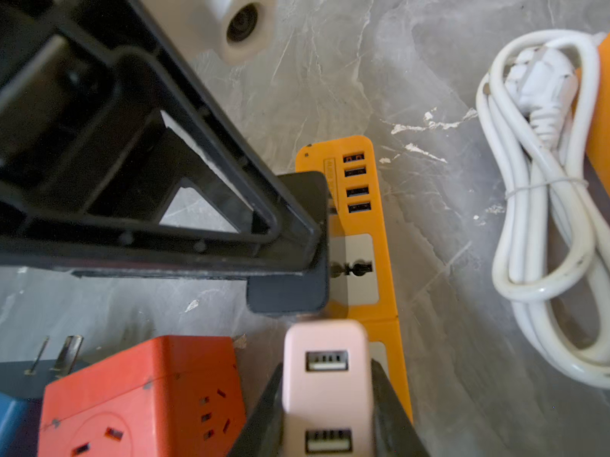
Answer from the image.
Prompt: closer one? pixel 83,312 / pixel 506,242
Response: Pixel 506,242

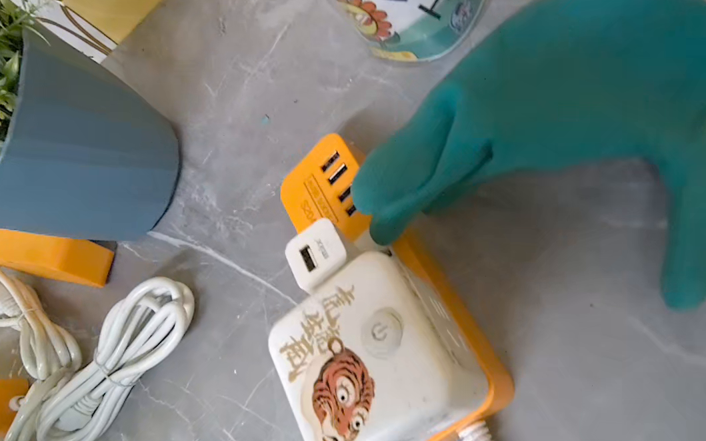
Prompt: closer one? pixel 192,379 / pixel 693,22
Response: Pixel 693,22

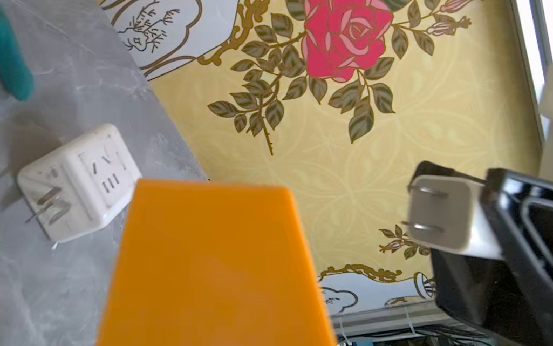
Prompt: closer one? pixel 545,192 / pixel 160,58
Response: Pixel 545,192

